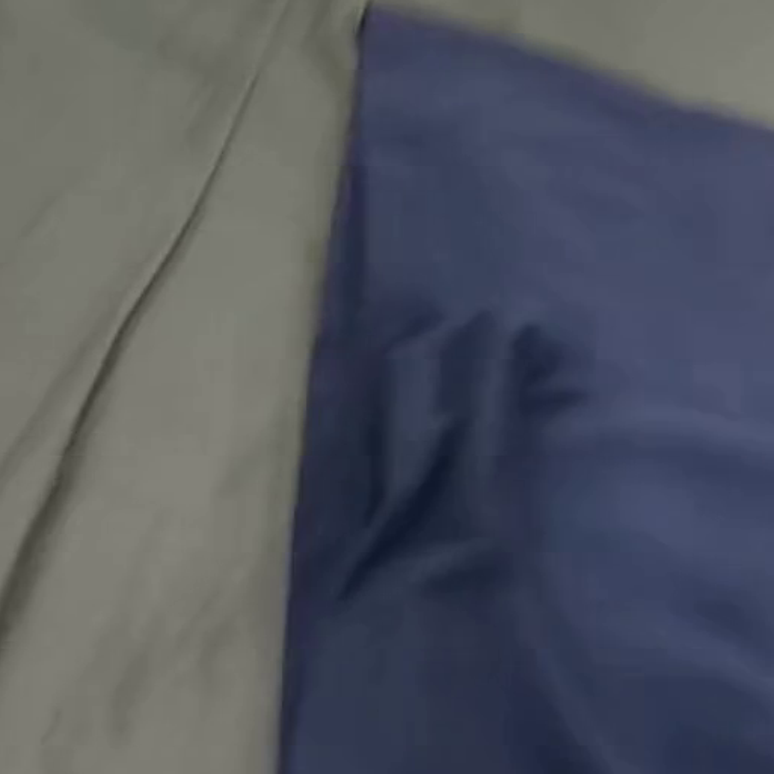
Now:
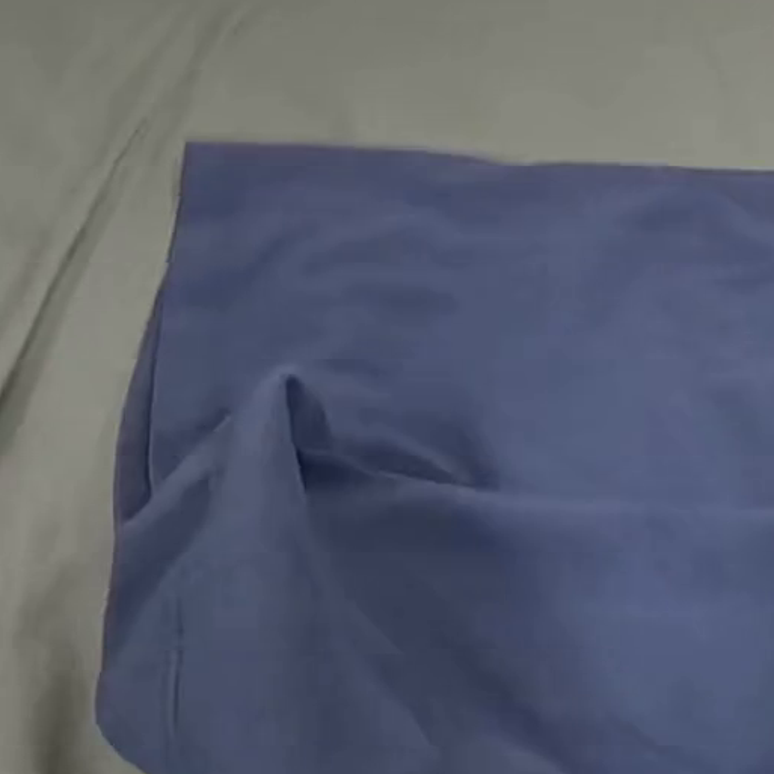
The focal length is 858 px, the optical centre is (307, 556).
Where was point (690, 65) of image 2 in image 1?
out of view
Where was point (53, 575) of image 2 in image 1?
[239, 410]
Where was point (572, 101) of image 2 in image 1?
[716, 52]
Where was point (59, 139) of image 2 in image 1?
out of view
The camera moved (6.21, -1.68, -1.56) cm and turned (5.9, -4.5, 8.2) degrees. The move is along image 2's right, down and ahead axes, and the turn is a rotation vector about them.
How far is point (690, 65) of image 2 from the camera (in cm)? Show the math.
Same point in image 1: out of view, so can't triangulate
Estimated depth: about 40.4 cm
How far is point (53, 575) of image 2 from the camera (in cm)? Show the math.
Same point in image 1: (239, 410)
Lens distortion: small
With the camera's turn undone = (239, 410) rotated by (-5.9, 4.5, -8.2) degrees = (293, 506)
Shift in x = 293 - 53 = 240 px
Pixels from centre = 293 - 307 = -14 px
Depth = (focal length * move right - pixels from centre * move ahead) / shift = (858 * 6.21 - (-14) * (-1.56)) / 240 = (5328.18 - 21.84) / 240 = 5306.34 / 240 = 22.1 cm
